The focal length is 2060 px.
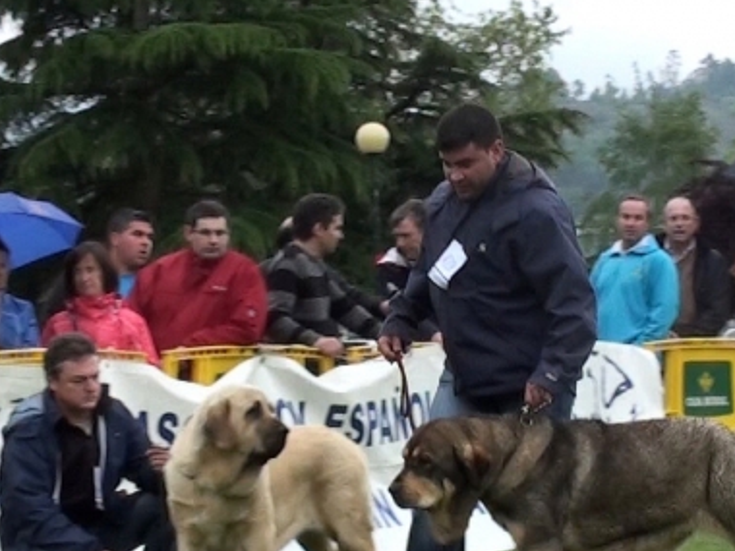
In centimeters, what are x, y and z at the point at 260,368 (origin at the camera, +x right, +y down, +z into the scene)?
(-58, 50, 1116)

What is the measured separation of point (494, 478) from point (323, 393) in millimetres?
3868

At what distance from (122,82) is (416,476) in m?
23.6

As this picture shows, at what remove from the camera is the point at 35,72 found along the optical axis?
3033cm

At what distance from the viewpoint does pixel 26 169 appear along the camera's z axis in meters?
29.9

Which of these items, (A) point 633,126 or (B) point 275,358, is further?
(A) point 633,126

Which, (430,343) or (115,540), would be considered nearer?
(115,540)

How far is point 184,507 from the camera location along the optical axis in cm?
846

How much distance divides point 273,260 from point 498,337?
12.7ft

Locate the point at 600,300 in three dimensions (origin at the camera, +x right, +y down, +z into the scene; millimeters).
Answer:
(1512, 163, 13301)

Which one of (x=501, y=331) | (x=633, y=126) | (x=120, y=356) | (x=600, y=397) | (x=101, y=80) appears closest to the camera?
(x=501, y=331)

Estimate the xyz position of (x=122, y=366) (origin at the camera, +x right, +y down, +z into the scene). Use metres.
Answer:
(-1.23, 0.46, 10.40)

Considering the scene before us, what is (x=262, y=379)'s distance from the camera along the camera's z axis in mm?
11156

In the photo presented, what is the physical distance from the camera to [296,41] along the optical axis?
30.7 metres

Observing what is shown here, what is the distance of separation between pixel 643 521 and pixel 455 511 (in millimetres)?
825

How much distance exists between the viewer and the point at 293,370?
11.3 metres

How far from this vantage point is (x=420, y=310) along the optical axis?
8.48 meters

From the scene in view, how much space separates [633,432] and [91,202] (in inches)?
923

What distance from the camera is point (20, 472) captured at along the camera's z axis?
28.5 feet

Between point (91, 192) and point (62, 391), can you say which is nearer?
point (62, 391)

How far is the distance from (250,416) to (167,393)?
231cm

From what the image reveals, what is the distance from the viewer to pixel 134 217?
11783 mm

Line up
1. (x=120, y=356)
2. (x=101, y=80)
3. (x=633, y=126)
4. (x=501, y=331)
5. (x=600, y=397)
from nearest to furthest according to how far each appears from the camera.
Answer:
(x=501, y=331) → (x=120, y=356) → (x=600, y=397) → (x=101, y=80) → (x=633, y=126)
